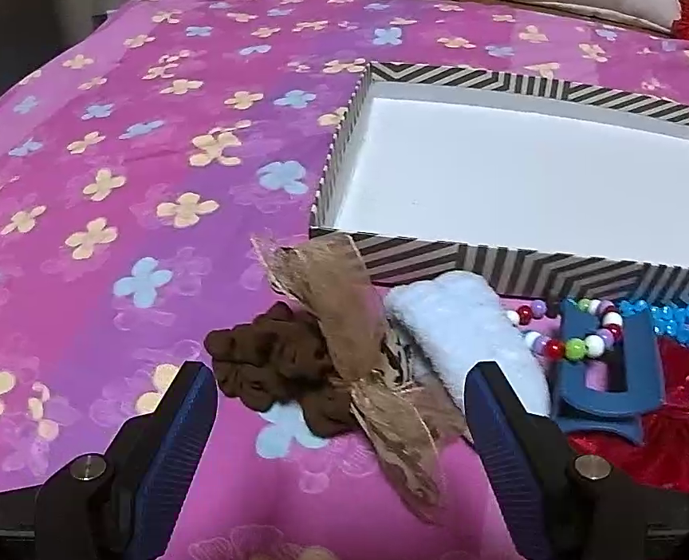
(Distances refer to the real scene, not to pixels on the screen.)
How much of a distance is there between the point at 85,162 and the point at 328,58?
288 mm

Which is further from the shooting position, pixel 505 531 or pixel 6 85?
pixel 6 85

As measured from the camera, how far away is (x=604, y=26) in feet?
1.981

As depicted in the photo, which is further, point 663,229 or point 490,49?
point 490,49

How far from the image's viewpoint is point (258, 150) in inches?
14.82

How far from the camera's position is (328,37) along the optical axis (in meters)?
0.562

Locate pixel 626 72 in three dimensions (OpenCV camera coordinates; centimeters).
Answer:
(32.5, -23.1, 45.8)

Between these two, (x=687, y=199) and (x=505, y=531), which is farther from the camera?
(x=687, y=199)

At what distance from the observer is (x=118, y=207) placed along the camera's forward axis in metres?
0.338

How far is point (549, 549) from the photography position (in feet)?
0.212

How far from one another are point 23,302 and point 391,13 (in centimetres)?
60.9

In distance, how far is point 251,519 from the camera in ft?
0.619

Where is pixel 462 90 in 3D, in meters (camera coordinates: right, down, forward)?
(0.105, -0.166, 0.403)

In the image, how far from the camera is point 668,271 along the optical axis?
8.79 inches

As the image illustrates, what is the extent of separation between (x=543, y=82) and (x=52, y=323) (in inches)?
16.72

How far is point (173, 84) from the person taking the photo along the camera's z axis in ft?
1.599

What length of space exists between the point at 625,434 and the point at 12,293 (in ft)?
1.204

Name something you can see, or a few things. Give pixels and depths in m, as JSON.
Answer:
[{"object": "striped box", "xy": [560, 267], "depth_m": 0.238}]
